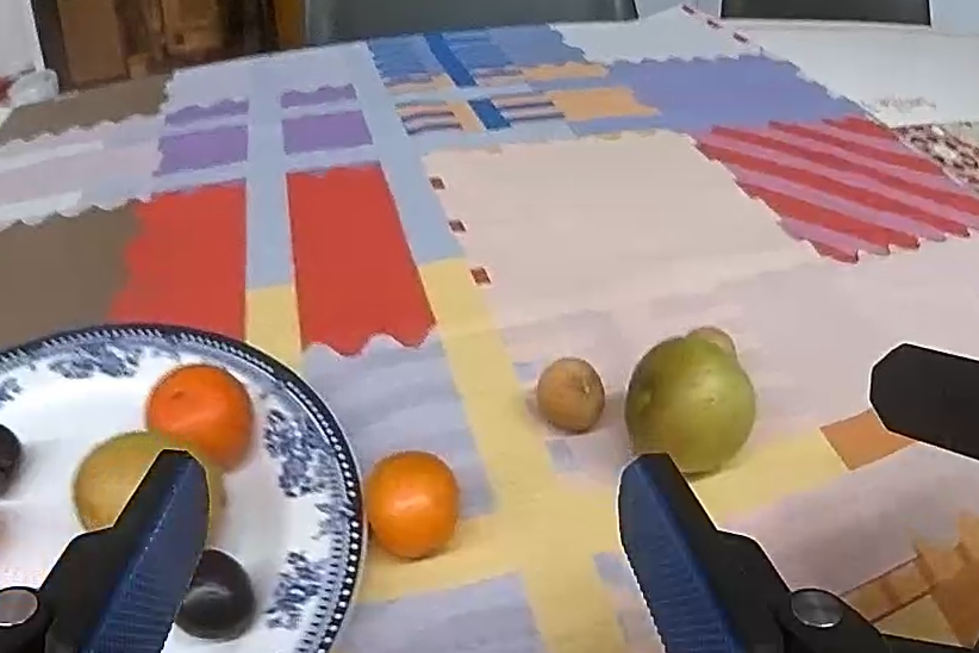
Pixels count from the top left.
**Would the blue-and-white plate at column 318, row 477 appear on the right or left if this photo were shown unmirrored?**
left

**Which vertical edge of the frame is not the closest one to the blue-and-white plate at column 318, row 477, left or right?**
right

